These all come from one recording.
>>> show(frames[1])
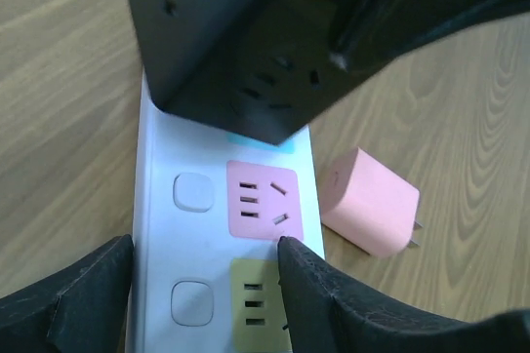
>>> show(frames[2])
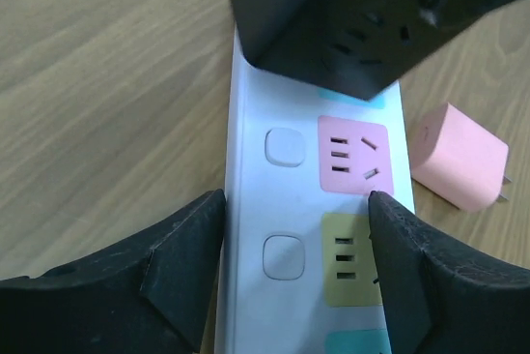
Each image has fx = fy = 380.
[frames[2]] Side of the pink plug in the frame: right.
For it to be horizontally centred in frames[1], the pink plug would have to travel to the left.
